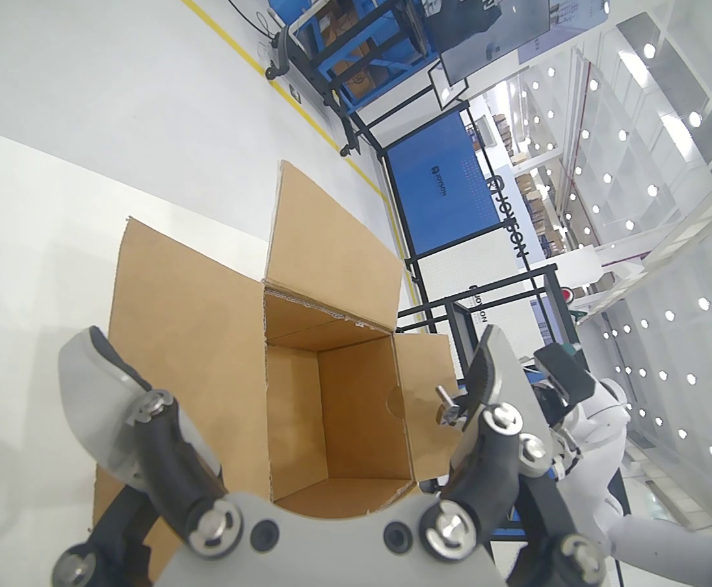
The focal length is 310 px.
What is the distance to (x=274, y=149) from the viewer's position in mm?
1908

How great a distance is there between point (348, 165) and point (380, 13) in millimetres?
1103

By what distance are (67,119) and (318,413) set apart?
116.6 cm

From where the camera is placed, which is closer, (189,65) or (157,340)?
(157,340)

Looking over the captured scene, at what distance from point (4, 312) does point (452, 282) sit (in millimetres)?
3390

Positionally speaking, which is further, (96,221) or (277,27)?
(277,27)

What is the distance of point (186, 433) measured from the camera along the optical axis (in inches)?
2.98

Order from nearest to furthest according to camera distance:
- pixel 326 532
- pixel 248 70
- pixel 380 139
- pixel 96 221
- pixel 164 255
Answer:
1. pixel 326 532
2. pixel 164 255
3. pixel 96 221
4. pixel 248 70
5. pixel 380 139

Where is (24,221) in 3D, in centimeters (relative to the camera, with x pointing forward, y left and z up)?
(24.3, 29.2, 6.5)

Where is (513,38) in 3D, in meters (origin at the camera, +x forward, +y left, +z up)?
(2.447, -1.199, 1.944)

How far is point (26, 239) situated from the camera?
9.47 inches

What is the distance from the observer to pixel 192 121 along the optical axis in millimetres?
1361

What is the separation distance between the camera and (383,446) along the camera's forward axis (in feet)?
1.540

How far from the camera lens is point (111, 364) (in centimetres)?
8.0

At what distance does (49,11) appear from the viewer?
2.937 ft

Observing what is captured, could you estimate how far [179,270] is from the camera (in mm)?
182

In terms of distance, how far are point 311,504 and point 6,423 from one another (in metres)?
0.309

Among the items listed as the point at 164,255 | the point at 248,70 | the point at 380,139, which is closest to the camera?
the point at 164,255

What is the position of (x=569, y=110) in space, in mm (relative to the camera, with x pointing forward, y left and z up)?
(4323, -2850, 2450)

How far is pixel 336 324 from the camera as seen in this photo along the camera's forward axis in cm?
40.7

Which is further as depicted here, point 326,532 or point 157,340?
point 157,340

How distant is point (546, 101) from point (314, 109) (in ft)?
11.916

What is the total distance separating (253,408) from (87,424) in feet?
0.478
